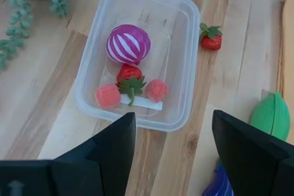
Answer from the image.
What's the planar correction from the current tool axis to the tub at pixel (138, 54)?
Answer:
0.028 meters left; 0.008 meters up
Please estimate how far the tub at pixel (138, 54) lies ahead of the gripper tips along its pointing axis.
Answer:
About 0.135 meters
